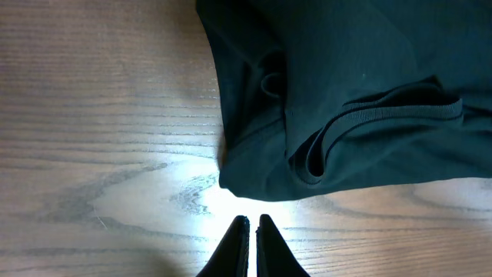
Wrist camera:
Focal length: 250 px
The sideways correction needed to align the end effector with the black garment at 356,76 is seven centimetres right.
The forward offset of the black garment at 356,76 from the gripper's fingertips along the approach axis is nine centimetres.
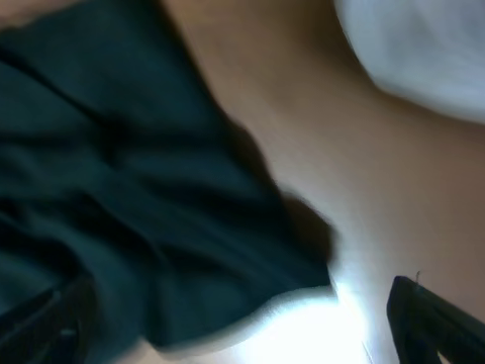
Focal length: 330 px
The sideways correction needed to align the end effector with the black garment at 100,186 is ten centimetres left.
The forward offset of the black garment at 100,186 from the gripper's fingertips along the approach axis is thirteen centimetres.
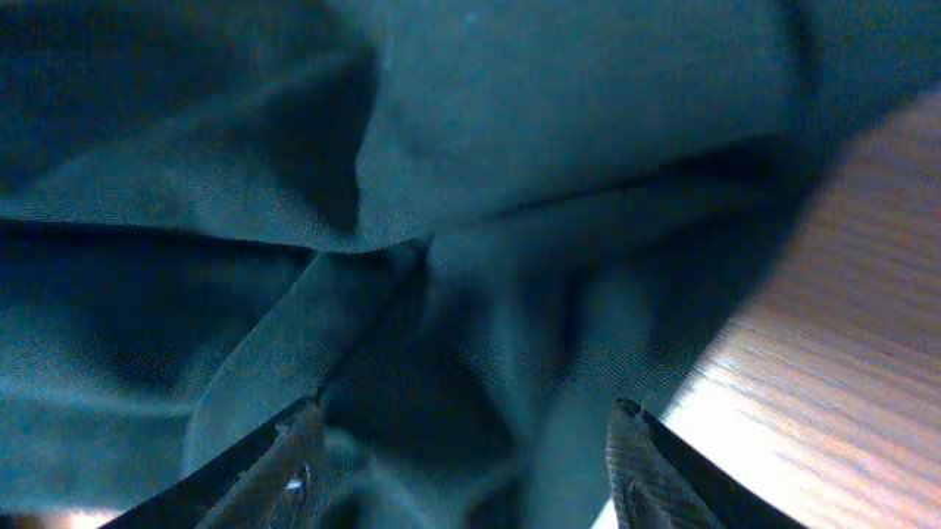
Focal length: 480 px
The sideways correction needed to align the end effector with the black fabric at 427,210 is one centimetre left.
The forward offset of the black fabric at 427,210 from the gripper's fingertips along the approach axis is five centimetres.
